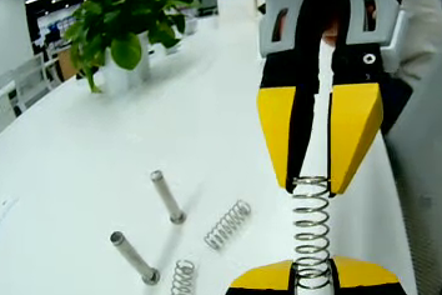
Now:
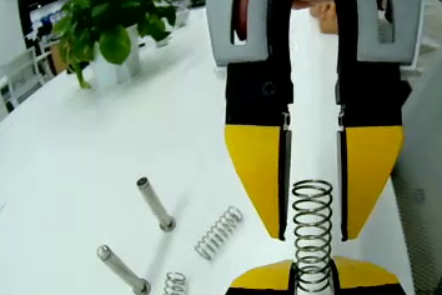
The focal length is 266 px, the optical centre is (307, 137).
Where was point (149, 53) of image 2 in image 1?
[158, 60]
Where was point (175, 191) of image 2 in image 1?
[186, 188]
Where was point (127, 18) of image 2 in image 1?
[138, 25]
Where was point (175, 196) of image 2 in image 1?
[185, 193]
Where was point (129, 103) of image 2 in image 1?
[140, 106]
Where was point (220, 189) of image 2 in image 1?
[229, 185]
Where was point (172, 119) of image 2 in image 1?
[183, 121]
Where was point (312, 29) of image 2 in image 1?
hidden
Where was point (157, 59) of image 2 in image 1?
[167, 65]
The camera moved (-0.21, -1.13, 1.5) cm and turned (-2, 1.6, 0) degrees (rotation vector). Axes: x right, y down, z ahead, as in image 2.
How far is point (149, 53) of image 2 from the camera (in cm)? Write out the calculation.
Same point in image 1: (158, 60)
Lens distortion: too large to triangulate
Depth ~ 73.2 cm
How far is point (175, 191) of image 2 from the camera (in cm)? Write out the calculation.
Same point in image 1: (186, 188)
Lens distortion: too large to triangulate
Depth ~ 25.6 cm
